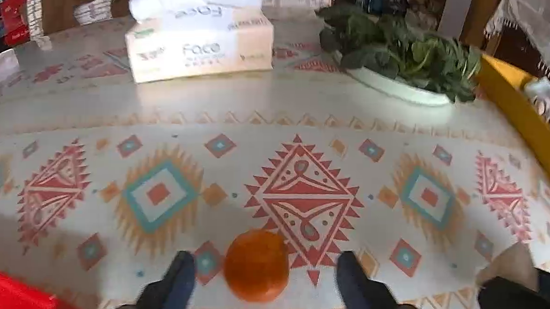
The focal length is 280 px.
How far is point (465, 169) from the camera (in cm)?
20.0
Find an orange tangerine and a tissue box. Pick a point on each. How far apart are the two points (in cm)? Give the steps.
Orange tangerine: at (256, 264), depth ≈ 11.1 cm
Tissue box: at (199, 44), depth ≈ 23.2 cm
Difference across the image ≈ 17.0 cm
Depth difference = 23.2 - 11.1 = 12.1 cm
Total distance = sqrt(difference across the image^2 + depth difference^2) = sqrt(17.0^2 + 12.1^2) = 20.9 cm
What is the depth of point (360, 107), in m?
0.243
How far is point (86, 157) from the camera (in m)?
0.187
